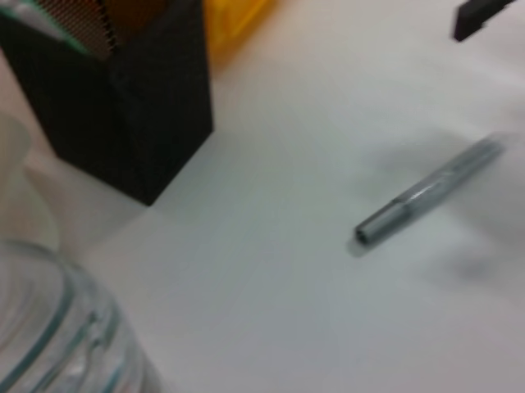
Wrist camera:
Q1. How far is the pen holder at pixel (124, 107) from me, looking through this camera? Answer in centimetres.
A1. Looks like 22.1 centimetres.

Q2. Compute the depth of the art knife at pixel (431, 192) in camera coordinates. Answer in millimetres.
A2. It's roughly 285 millimetres from the lens.

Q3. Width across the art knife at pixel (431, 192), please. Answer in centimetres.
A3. Maybe 1.7 centimetres.

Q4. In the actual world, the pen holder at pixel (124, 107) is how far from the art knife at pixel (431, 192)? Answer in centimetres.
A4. About 17.4 centimetres, straight-line.

